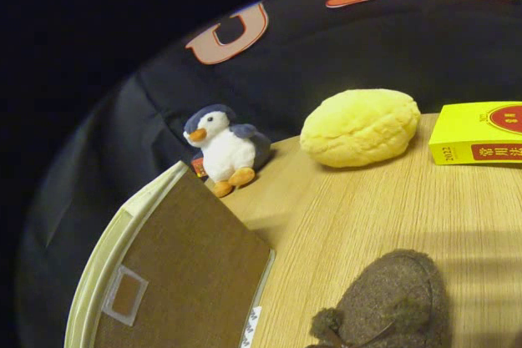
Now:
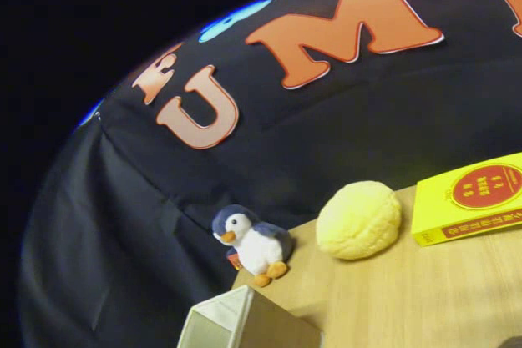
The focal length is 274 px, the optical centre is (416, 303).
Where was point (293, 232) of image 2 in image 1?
[276, 145]
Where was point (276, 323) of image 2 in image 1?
[205, 219]
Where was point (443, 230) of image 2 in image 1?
[473, 148]
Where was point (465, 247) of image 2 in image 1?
[497, 175]
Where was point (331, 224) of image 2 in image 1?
[327, 117]
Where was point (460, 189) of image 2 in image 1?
[500, 115]
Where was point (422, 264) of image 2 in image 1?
[434, 185]
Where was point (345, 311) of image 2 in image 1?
[310, 230]
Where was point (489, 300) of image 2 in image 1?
out of view
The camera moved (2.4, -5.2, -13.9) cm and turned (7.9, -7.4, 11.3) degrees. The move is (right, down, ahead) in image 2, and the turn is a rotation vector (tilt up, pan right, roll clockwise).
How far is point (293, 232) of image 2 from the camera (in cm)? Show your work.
In image 1: (276, 145)
Lens distortion: too large to triangulate
Depth by eye ≈ 71.3 cm
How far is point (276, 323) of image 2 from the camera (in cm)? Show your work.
In image 1: (205, 219)
Lens distortion: too large to triangulate
Depth by eye ≈ 34.9 cm
